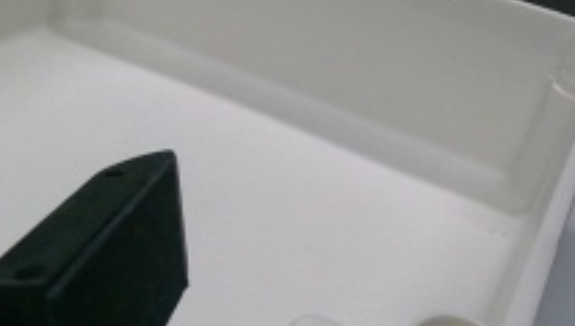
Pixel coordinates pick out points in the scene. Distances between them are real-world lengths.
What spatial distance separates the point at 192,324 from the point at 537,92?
0.533 ft

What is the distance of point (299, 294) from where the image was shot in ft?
0.69

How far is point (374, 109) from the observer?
0.29m

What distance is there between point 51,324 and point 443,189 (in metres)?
0.22

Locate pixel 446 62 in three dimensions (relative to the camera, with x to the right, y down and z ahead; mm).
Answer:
(71, -45, 259)

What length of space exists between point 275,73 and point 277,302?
0.14 metres

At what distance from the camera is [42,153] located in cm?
26.5

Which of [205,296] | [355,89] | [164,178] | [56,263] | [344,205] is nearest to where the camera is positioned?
[56,263]

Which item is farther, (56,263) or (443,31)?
(443,31)

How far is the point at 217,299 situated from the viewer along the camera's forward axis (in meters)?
0.21

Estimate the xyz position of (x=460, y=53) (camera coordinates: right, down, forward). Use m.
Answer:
(0.075, -0.048, 0.253)

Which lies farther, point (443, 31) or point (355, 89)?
point (355, 89)

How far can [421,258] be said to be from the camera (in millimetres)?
226

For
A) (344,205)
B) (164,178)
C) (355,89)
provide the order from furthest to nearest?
(355,89) > (344,205) > (164,178)

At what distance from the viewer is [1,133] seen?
0.895 feet

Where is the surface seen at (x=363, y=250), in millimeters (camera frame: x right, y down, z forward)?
(29, 33, 229)

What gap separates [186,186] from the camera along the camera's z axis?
255 mm

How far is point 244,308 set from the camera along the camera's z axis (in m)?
0.20

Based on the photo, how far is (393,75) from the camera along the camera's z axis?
0.28 meters

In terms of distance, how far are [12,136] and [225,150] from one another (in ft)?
0.29

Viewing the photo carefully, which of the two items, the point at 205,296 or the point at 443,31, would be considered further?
the point at 443,31

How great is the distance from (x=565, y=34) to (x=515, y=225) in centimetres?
8.1

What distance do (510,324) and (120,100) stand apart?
24.2 cm
